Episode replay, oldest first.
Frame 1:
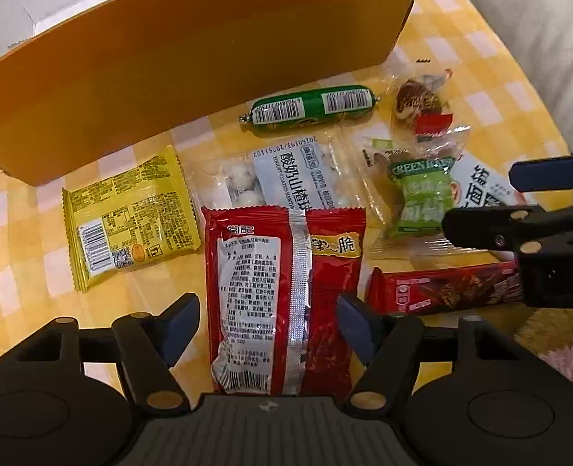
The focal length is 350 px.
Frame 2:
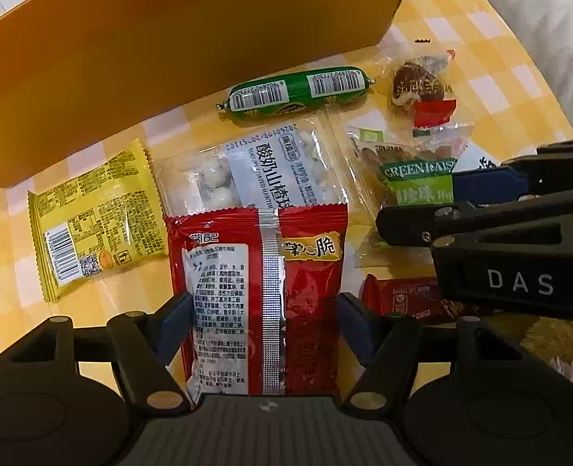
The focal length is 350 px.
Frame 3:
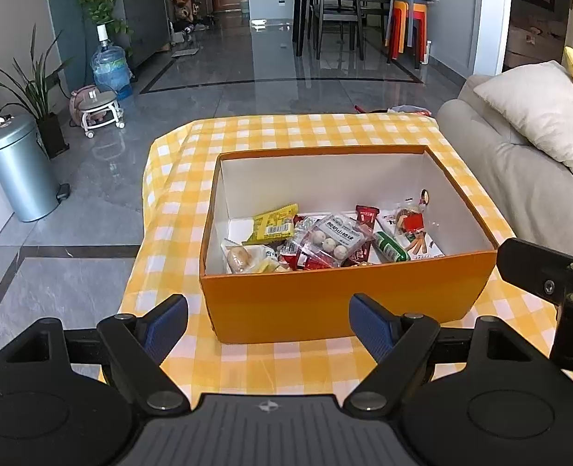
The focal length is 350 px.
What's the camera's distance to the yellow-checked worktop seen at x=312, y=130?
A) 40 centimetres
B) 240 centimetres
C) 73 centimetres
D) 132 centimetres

C

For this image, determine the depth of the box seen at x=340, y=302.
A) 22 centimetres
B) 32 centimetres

B

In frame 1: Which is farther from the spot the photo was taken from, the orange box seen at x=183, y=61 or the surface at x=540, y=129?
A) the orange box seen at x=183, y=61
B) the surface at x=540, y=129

B

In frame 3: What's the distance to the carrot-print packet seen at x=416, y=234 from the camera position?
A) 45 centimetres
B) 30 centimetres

A

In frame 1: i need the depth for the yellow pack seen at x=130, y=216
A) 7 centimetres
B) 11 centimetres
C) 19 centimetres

C

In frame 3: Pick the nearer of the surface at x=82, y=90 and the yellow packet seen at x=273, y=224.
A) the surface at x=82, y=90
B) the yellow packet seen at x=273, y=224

B

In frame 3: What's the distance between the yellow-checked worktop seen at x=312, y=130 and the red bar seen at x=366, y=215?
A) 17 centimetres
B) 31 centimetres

B

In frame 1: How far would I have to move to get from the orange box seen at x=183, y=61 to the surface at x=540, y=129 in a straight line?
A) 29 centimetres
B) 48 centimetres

A

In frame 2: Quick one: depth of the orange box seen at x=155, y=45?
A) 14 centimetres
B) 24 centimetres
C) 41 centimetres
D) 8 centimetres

A

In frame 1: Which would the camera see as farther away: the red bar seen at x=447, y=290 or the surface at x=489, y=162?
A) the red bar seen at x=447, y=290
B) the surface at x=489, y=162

B

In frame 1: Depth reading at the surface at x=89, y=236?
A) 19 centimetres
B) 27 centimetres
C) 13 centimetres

A

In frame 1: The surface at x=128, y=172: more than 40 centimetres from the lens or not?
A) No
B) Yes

A

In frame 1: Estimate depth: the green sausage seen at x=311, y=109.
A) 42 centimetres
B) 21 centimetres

B

